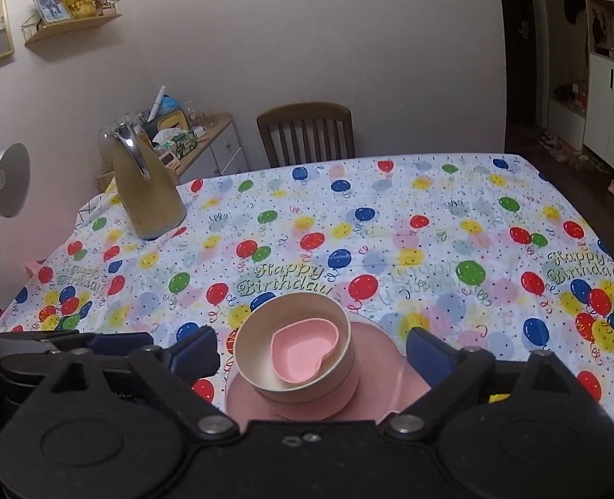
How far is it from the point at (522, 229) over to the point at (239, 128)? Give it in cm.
129.6 centimeters

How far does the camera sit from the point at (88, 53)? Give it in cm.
86.2 centimeters

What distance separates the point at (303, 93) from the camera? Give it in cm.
130.8 centimeters

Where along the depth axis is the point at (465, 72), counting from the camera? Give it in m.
1.138 meters

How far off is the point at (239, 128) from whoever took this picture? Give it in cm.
143.6 centimeters

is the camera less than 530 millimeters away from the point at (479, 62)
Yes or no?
no

